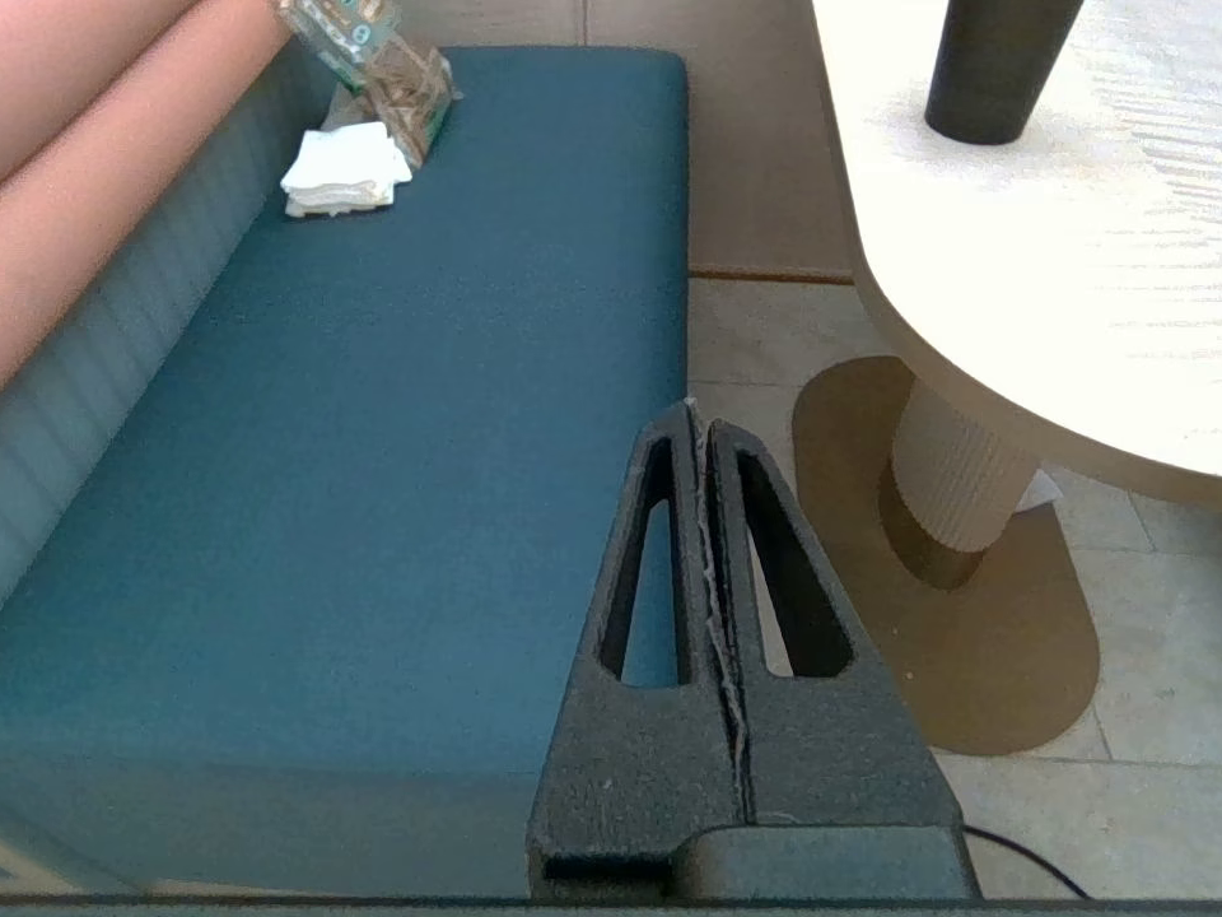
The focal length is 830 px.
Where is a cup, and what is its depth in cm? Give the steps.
Position in the image: (992, 84)
Edges: (938, 53), (1048, 76)
Span in pixels = √((1048 - 938)² + (76 - 53)²) = 112 px
Physical span ≈ 6.3 cm
Distance from the camera = focal length × physical span / span in pixels = 830 × 6.3 / 112 = 46.7 cm
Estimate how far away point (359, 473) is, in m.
0.72
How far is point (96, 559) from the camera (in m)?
0.66
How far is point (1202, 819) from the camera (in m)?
0.98
